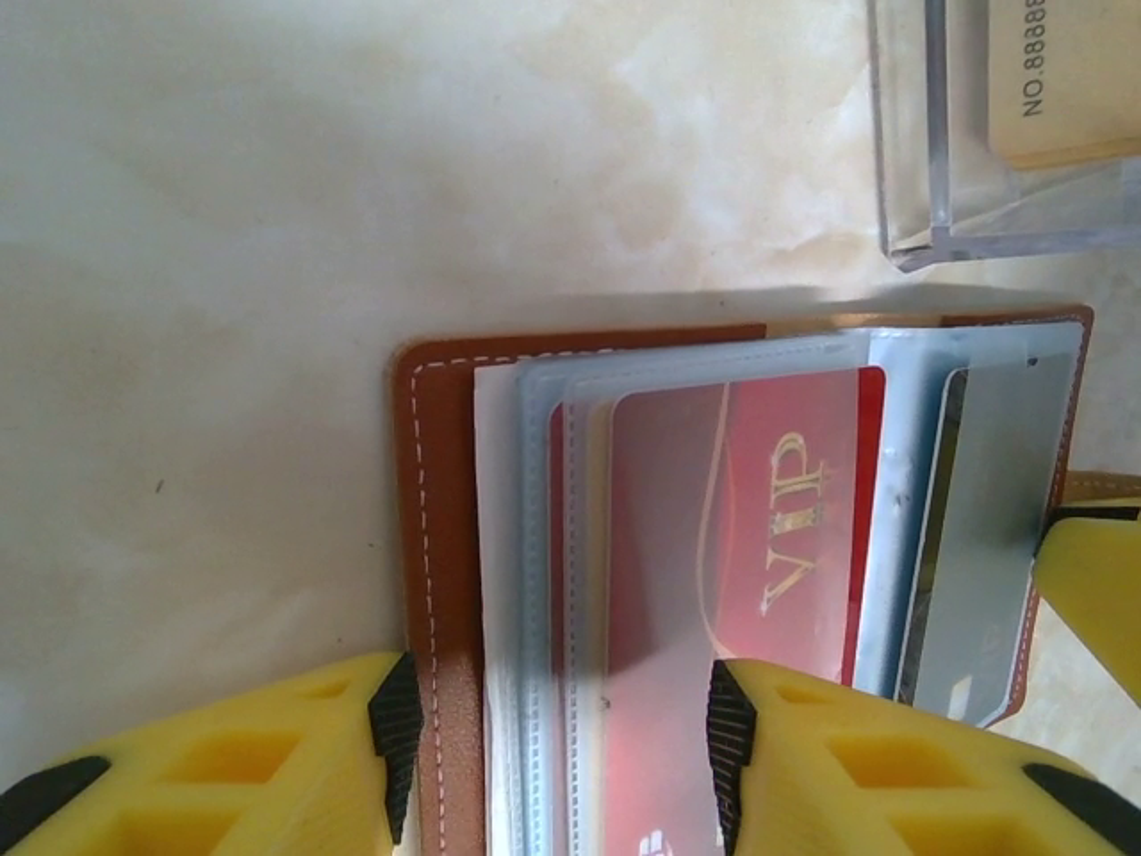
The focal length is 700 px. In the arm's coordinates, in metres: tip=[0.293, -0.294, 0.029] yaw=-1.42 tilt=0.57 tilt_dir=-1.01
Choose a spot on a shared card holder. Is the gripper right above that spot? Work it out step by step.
Shared card holder: pixel (434, 373)
Spot straight below the gripper: (553, 679)
Offset right in the picture ≈ -0.013 m
Offset up in the picture ≈ 0.042 m
Picture right, in the arm's axes = (cos(yaw), sin(yaw)) = (cos(-1.42), sin(-1.42)) = (0.150, -0.989)
Picture up, in the arm's axes = (-sin(yaw), cos(yaw)) = (0.989, 0.150)
Move = offset right * picture right + offset up * picture up = -0.013 * (0.150, -0.989) + 0.042 * (0.989, 0.150) = (0.040, 0.019) m
New position = tip + move = (0.293, -0.294) + (0.040, 0.019) = (0.333, -0.275) m
Length of the move = sqrt(0.040^2 + 0.019^2) = 0.044 m
Lined up (within 0.02 m)? 0.044 >= 0.02, so no
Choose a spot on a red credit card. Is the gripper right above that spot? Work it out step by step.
Red credit card: pixel (742, 480)
Spot straight below the gripper: (553, 679)
Offset right in the picture ≈ 0.031 m
Offset up in the picture ≈ 0.025 m
Picture right, in the arm's axes = (cos(yaw), sin(yaw)) = (cos(-1.42), sin(-1.42)) = (0.150, -0.989)
Picture up, in the arm's axes = (-sin(yaw), cos(yaw)) = (0.989, 0.150)
Move = offset right * picture right + offset up * picture up = 0.031 * (0.150, -0.989) + 0.025 * (0.989, 0.150) = (0.029, -0.027) m
New position = tip + move = (0.293, -0.294) + (0.029, -0.027) = (0.322, -0.321) m
Length of the move = sqrt(0.029^2 + (-0.027)^2) = 0.040 m
Lined up (within 0.02 m)? 0.040 >= 0.02, so no
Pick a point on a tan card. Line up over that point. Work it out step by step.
Tan card: pixel (1063, 54)
Spot straight below the gripper: (553, 679)
Offset right in the picture ≈ 0.087 m
Offset up in the picture ≈ 0.089 m
Picture right, in the arm's axes = (cos(yaw), sin(yaw)) = (cos(-1.42), sin(-1.42)) = (0.150, -0.989)
Picture up, in the arm's axes = (-sin(yaw), cos(yaw)) = (0.989, 0.150)
Move = offset right * picture right + offset up * picture up = 0.087 * (0.150, -0.989) + 0.089 * (0.989, 0.150) = (0.101, -0.073) m
New position = tip + move = (0.293, -0.294) + (0.101, -0.073) = (0.394, -0.367) m
Length of the move = sqrt(0.101^2 + (-0.073)^2) = 0.125 m
Lined up to begin with (within 0.02 m)? 0.125 >= 0.02, so no
